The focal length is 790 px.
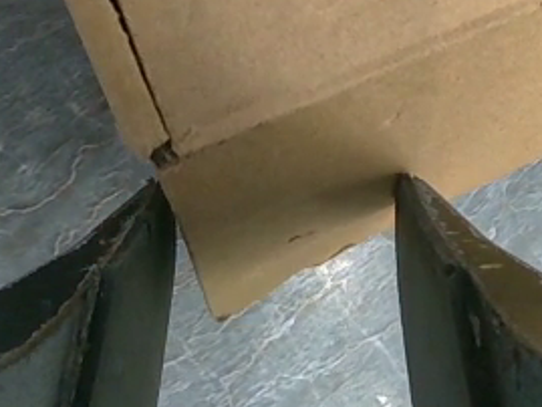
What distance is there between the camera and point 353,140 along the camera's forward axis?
132mm

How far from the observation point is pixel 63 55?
154mm

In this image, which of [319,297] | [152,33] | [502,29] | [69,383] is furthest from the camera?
[319,297]

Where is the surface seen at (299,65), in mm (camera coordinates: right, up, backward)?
(4, 21, -118)

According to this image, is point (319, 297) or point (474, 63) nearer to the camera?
point (474, 63)

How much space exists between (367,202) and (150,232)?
42 millimetres

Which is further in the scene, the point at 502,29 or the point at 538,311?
the point at 502,29

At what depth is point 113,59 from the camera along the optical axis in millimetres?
109

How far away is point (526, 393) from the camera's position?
7.0 centimetres

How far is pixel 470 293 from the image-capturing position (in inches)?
3.71

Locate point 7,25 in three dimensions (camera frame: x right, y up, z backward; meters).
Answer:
(-0.050, 0.034, -0.149)

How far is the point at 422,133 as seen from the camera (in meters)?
0.139

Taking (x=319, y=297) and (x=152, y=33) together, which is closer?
(x=152, y=33)

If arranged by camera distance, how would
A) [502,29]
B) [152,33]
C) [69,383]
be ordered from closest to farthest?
1. [69,383]
2. [152,33]
3. [502,29]

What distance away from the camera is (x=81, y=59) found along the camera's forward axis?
15.5 centimetres

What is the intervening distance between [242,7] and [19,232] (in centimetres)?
7.6

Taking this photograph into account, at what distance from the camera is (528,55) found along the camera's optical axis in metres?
0.136

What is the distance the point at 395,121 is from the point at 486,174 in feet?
0.110

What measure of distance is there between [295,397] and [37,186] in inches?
3.08

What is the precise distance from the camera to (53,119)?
0.515ft

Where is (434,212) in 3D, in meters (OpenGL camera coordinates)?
(0.026, -0.001, -0.126)

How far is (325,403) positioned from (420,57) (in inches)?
3.92
